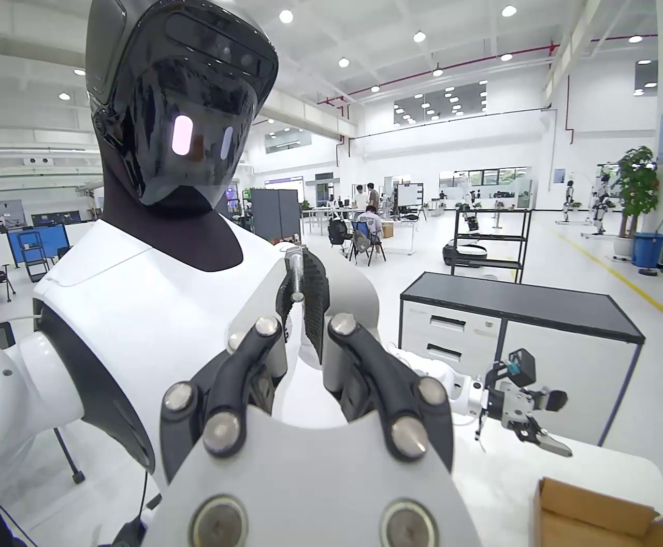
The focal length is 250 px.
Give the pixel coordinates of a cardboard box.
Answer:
(594, 511)

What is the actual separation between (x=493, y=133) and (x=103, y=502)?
8.344 m

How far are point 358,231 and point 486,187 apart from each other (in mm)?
4236

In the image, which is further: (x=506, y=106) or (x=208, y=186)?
(x=506, y=106)

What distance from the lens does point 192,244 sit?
0.962ft

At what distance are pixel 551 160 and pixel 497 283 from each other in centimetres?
680.0

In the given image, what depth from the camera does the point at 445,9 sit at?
3821mm

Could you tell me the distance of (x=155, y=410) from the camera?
0.723 feet

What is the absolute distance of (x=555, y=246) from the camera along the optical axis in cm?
410.2

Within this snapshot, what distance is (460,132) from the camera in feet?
19.694

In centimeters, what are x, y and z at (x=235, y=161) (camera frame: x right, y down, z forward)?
(-9.8, -12.9, 30.3)

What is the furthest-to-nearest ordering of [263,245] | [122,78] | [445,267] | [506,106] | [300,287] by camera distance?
[506,106] > [445,267] > [263,245] > [122,78] > [300,287]

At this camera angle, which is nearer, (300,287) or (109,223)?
(300,287)

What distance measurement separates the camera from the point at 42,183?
14.773 feet

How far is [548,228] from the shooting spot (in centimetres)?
493.3

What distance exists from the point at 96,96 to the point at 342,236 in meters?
4.261

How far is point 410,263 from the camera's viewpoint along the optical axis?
14.008ft

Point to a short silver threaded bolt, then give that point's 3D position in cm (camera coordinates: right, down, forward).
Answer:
(297, 271), at (-1.0, 0.2, 12.5)

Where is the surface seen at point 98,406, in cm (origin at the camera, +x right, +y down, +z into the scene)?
(-19.8, 12.7, 22.1)
